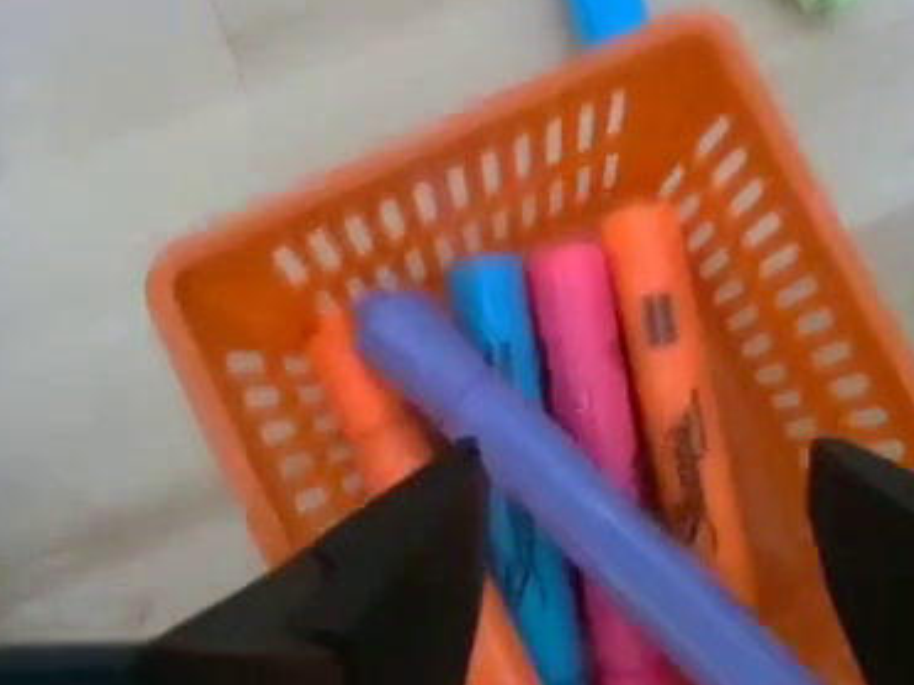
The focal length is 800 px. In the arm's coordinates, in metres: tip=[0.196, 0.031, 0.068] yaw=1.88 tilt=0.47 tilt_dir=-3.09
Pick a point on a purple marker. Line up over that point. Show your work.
Purple marker: pixel (587, 511)
Going straight down, the gripper lands at: (591, 451)
Gap right in the picture ≈ -0.001 m
Gap up in the picture ≈ -0.011 m
Picture right, in the arm's axes = (cos(yaw), sin(yaw)) = (cos(1.88), sin(1.88)) = (-0.304, 0.953)
Picture up, in the arm's axes = (-sin(yaw), cos(yaw)) = (-0.953, -0.304)
Move = gap right · picture right + gap up · picture up = -0.001 · (-0.304, 0.953) + (-0.011) · (-0.953, -0.304) = (0.011, 0.002) m
Target = tip + move = (0.196, 0.031) + (0.011, 0.002) = (0.207, 0.033) m
Length of the move = √(0.011² + 0.002²) = 0.011 m
Lined up to begin with (within 0.02 m)? 0.011 < 0.02, so yes
